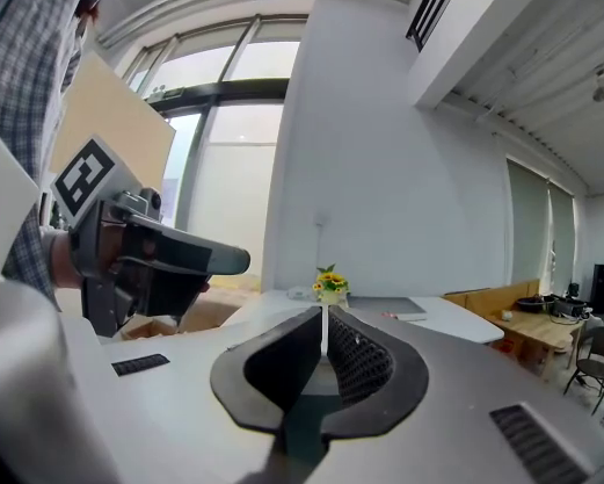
Compute the norm of the vector from the spot at <239, 235> to the spot at <368, 128>. [feet]
=> 4.7 ft
What's the depth to the spot at <319, 134>, in feet?
=> 3.9 ft
what depth is the spot at <305, 142> at
[feet]
=> 4.0 ft
Is the spot at <239, 235> in excess of 4 ft from the lens? (yes/no)
=> yes
depth of the spot at <308, 190>
[feet]
=> 4.0 ft
Does the spot at <346, 233> fall at a range of less than 2.7 ft from the camera? (yes/no)
=> no
